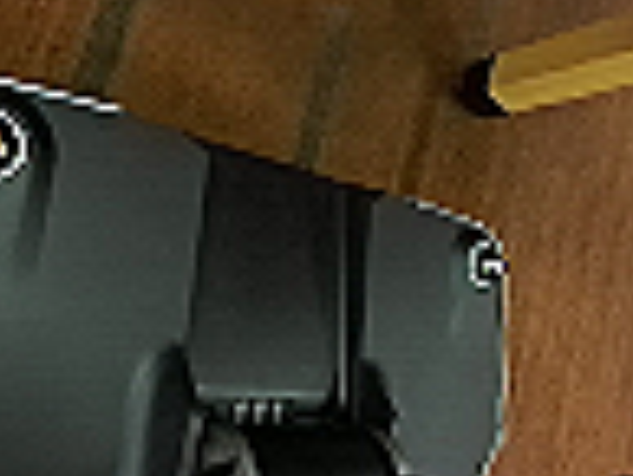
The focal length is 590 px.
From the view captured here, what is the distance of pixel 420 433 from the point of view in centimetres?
64.1

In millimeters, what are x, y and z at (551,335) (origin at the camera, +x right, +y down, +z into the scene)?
(509, 212, 1270)

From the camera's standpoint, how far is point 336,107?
95.2 centimetres

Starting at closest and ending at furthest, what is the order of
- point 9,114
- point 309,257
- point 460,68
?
1. point 9,114
2. point 309,257
3. point 460,68

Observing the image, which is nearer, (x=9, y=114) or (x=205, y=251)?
(x=9, y=114)

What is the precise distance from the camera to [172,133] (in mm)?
512

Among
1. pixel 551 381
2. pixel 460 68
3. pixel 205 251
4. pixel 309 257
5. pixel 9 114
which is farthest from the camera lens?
pixel 551 381

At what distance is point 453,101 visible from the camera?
110.4 centimetres

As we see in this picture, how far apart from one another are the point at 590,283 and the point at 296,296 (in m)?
1.000

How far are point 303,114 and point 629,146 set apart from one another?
0.960 meters

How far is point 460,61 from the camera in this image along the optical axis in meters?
1.111

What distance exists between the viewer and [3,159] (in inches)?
17.09

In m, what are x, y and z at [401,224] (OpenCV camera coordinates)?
(0.093, -0.014, 0.647)

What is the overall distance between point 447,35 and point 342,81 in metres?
0.267

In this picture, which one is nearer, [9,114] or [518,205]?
[9,114]

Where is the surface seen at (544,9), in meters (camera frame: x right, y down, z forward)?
(0.491, -0.492, 1.257)

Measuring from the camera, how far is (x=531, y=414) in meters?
1.231

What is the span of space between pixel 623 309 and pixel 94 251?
134.7 cm

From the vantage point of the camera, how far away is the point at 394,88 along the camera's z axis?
1023 millimetres

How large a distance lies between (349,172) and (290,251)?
15.37 inches

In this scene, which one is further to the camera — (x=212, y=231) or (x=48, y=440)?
(x=212, y=231)

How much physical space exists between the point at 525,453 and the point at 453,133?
678mm

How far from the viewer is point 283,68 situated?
0.899m
